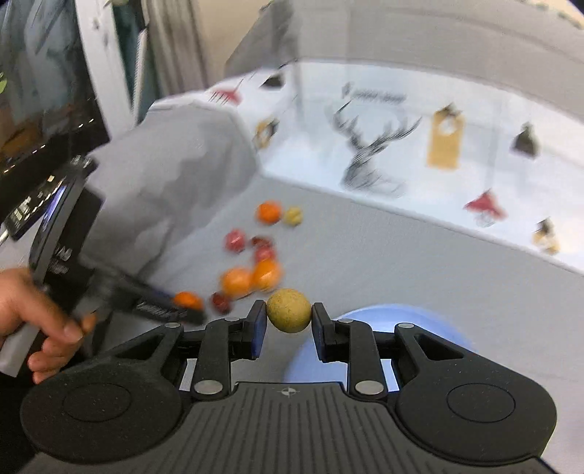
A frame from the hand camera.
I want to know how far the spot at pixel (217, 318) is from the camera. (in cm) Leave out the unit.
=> 31.7
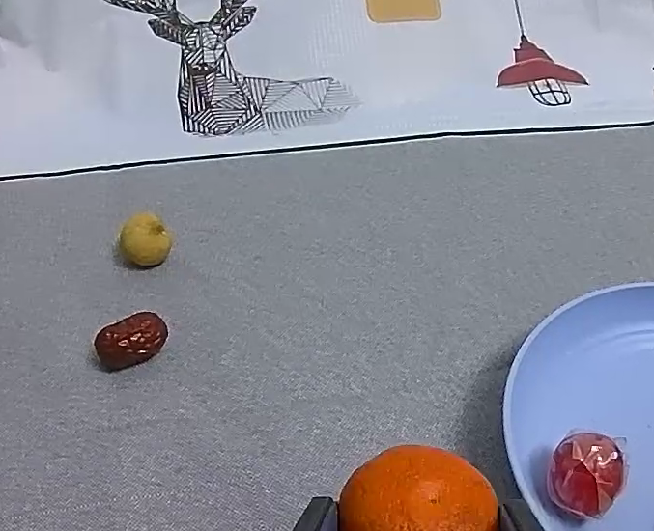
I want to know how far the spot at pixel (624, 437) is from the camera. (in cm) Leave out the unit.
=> 27.9
